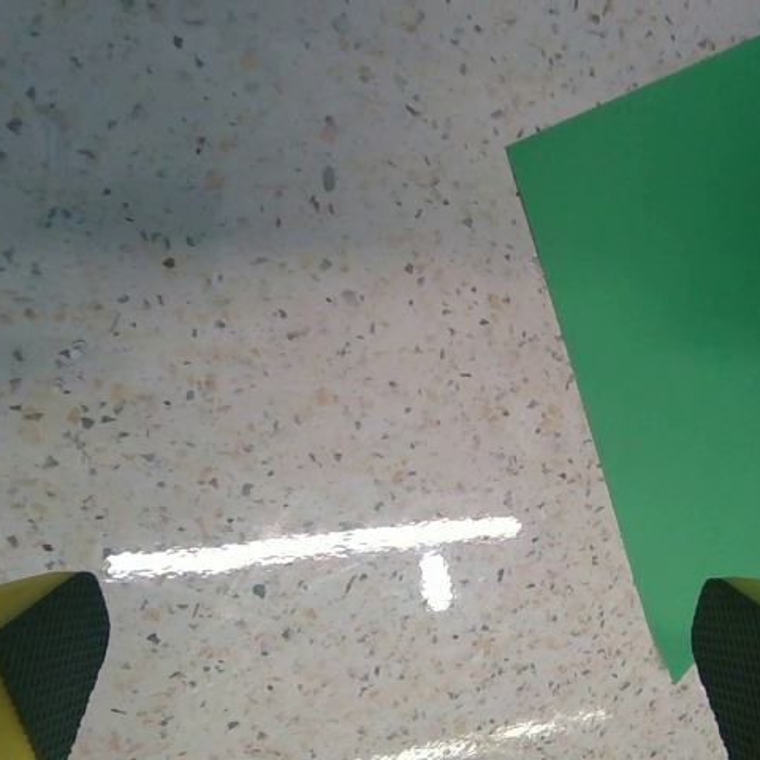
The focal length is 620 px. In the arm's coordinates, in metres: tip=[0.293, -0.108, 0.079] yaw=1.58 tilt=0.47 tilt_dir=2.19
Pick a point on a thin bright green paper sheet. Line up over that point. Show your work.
Thin bright green paper sheet: at (711, 212)
Going straight down, the gripper lands at: (294, 462)
Error right in the image ≈ 0.131 m
Error up in the image ≈ 0.064 m
Image right, in the arm's axes = (cos(yaw), sin(yaw)) = (cos(1.58), sin(1.58)) = (-0.009, 1.000)
Image up, in the arm's axes = (-sin(yaw), cos(yaw)) = (-1.000, -0.009)
Move = error right * image right + error up * image up = 0.131 * (-0.009, 1.000) + 0.064 * (-1.000, -0.009) = (-0.065, 0.130) m
New position = tip + move = (0.293, -0.108) + (-0.065, 0.130) = (0.228, 0.022) m
Length of the move = sqrt((-0.065)^2 + 0.130^2) = 0.145 m
Lined up already (within 0.02 m)? 0.145 >= 0.02, so no
